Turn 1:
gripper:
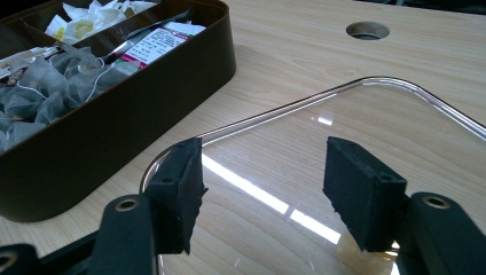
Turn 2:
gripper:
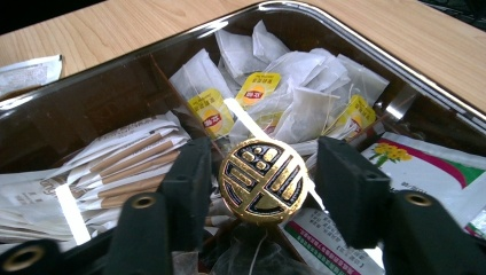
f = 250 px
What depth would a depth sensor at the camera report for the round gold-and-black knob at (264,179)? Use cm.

Looks like 8.7 centimeters.

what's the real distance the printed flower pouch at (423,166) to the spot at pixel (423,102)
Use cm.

They're about 4.1 centimeters apart.

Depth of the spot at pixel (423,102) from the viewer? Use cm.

About 15.0 centimeters from the camera.

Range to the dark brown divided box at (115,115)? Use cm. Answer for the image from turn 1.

17.7 centimeters from the camera.

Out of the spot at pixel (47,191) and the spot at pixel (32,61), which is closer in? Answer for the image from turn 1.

The nearer one is the spot at pixel (47,191).

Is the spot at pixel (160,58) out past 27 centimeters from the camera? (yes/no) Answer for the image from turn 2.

no

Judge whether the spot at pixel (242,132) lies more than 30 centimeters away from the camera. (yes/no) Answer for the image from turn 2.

no

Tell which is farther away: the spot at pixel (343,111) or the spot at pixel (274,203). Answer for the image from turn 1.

the spot at pixel (343,111)

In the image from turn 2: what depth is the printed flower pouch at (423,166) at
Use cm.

The depth is 13.7 centimeters.

